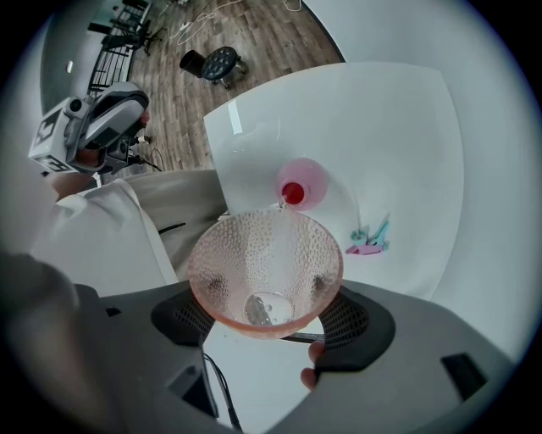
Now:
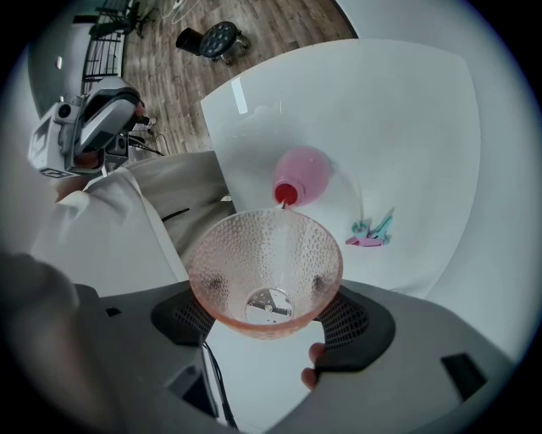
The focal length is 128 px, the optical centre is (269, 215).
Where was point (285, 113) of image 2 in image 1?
[283, 129]
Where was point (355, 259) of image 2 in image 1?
[355, 267]
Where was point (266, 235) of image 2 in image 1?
moved
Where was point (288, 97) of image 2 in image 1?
[285, 116]
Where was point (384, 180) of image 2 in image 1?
[377, 187]
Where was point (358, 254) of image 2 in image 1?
[358, 262]
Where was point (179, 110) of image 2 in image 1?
[177, 129]
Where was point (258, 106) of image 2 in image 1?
[258, 123]
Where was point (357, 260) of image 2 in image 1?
[358, 268]
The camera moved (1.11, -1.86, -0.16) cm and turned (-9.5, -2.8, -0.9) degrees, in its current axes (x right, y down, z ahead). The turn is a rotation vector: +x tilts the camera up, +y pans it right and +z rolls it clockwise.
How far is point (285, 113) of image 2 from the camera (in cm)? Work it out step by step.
In image 1: (283, 129)
Lens distortion: too large to triangulate
Estimated depth ≈ 19.1 cm
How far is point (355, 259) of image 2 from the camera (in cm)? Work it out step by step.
In image 1: (355, 267)
Lens distortion: too large to triangulate
Estimated depth ≈ 27.4 cm
